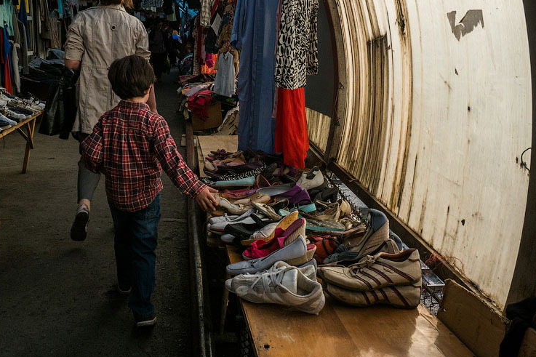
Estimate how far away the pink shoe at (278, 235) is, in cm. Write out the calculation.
Edge pixels: (244, 258), (305, 222)
Real size across the line of sight ≈ 39.1 cm
Size in the image = √((305 − 244)² + (258 − 222)²) = 71 px
Focal length ≈ 500 px
Distance from the camera = focal length × real size / size in the image = 500 × 39.1 / 71 = 275.4 cm
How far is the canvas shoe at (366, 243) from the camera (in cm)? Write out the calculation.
Edge pixels: (381, 211), (335, 263)
Real size across the line of sight ≈ 36.1 cm
Size in the image = √((381 − 335)² + (263 − 211)²) = 69 px
Distance from the camera = focal length × real size / size in the image = 500 × 36.1 / 69 = 261.6 cm
